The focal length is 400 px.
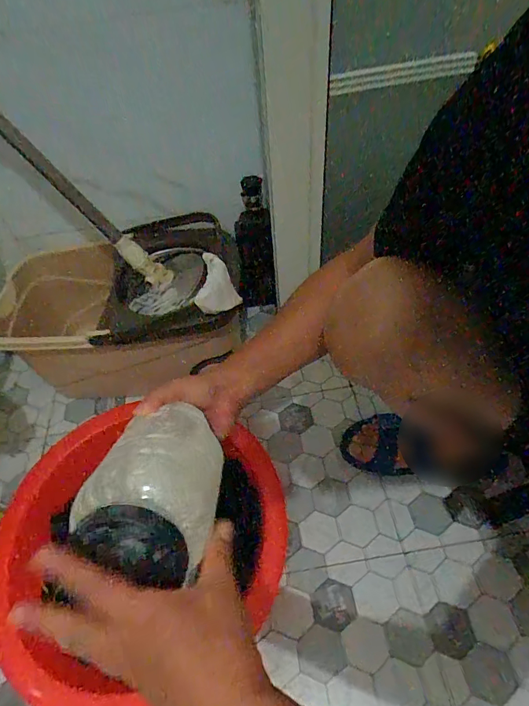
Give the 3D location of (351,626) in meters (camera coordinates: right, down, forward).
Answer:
(0.122, 0.383, 0.558)

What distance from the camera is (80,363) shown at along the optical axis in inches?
26.53

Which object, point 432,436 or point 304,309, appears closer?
point 304,309

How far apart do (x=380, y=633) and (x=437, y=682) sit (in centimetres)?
8.4

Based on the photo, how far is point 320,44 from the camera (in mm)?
490

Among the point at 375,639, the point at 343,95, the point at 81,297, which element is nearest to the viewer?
the point at 343,95

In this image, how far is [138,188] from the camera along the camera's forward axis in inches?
28.13

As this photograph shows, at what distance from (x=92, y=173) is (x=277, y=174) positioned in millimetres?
301

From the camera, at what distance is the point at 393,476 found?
0.67m

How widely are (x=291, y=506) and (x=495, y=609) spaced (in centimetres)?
31.4

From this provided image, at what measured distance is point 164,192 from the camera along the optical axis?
0.74 m

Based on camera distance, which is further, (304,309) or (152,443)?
(304,309)

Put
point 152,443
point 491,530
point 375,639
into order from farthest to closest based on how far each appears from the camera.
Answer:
point 491,530
point 375,639
point 152,443

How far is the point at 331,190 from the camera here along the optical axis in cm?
59.3

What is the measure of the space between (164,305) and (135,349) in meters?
0.09

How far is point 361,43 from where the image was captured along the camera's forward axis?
0.47m

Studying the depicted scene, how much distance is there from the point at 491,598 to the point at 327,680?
0.838 feet

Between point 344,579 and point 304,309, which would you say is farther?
point 344,579

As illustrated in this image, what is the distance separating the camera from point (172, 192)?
0.74m

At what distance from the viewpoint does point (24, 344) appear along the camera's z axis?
2.049 feet

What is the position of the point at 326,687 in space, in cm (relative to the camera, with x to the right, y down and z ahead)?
(8.1, 43.4, 51.7)

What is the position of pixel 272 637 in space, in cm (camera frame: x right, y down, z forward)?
(1.1, 39.0, 54.7)

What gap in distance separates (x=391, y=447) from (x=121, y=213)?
26.92 inches
